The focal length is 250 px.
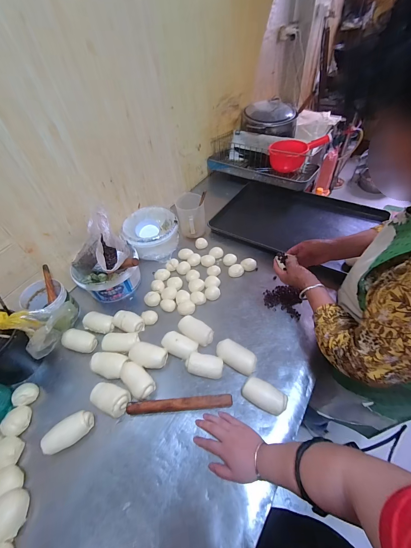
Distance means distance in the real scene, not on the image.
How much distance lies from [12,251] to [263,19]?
138.7 cm

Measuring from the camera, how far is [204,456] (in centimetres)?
51.3

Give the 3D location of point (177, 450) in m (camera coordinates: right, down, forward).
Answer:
(-0.060, 0.375, 0.525)

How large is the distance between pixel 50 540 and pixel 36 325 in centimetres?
42.0

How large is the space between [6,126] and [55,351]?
57.4cm

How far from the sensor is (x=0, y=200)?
601mm

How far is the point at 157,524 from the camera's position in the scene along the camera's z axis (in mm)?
455

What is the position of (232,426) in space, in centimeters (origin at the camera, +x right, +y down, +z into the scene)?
(5.7, 32.2, 52.0)

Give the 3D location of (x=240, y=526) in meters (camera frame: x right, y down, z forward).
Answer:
(0.064, 0.458, 0.448)

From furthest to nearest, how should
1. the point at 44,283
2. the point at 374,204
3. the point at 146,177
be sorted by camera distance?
1. the point at 374,204
2. the point at 146,177
3. the point at 44,283

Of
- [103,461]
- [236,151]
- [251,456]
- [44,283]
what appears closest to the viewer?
[251,456]

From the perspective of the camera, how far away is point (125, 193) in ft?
2.945

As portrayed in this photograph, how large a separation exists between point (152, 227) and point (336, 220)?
738mm

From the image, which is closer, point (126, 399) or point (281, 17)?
point (126, 399)

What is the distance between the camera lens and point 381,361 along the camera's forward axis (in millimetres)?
380

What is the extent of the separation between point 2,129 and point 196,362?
0.703 metres

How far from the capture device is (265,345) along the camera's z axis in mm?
669

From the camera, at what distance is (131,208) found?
941mm

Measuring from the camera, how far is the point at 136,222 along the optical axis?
3.144ft

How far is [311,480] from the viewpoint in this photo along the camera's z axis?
34.6 cm

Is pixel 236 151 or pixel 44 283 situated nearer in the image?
pixel 44 283

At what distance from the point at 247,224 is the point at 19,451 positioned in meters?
0.994

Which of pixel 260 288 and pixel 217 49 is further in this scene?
pixel 217 49
